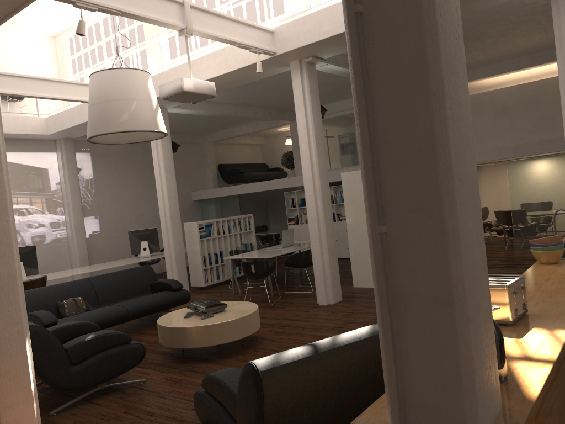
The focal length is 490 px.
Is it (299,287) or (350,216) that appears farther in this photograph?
(299,287)

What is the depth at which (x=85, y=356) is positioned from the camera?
238 inches

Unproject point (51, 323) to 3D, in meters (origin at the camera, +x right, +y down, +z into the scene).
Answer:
(-3.85, 1.86, 8.16)

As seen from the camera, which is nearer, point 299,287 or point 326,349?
point 326,349

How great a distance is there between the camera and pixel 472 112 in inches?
575

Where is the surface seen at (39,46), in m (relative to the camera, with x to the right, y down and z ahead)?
(-7.77, -5.28, 15.64)

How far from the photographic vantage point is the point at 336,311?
9.34 meters

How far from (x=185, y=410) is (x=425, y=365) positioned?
13.7 ft

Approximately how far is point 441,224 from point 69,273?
42.3 feet

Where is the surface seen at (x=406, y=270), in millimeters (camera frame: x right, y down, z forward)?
(528, 248, 2086)

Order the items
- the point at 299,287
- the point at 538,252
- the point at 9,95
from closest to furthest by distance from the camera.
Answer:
the point at 538,252, the point at 9,95, the point at 299,287

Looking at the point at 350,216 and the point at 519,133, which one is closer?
the point at 350,216

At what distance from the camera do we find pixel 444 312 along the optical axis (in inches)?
78.7

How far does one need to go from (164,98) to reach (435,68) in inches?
244

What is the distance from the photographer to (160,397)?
19.7ft

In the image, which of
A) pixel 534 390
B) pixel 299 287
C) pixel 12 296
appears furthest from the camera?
pixel 299 287

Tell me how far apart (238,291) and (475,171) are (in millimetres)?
10991

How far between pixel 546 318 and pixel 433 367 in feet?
6.44

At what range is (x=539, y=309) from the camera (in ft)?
12.4

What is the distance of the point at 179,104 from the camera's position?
12705 mm

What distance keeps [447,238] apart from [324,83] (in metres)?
12.2

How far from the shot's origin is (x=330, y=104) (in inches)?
664

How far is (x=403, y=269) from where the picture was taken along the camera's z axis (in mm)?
2095
